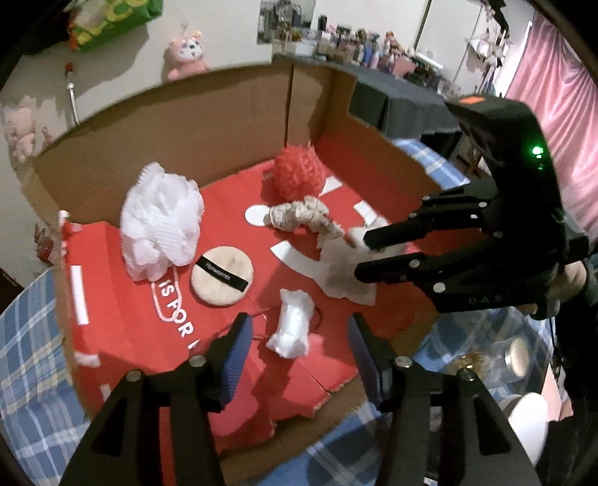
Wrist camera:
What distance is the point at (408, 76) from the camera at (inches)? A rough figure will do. About 36 in.
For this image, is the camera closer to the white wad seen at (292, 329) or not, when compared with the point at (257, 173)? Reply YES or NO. YES.
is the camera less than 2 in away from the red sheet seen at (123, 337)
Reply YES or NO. NO.
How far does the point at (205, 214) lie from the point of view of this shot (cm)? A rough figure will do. About 23 cm.
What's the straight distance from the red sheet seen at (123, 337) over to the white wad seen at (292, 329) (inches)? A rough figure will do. About 5 in.
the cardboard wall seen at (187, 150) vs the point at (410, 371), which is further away The cardboard wall seen at (187, 150).
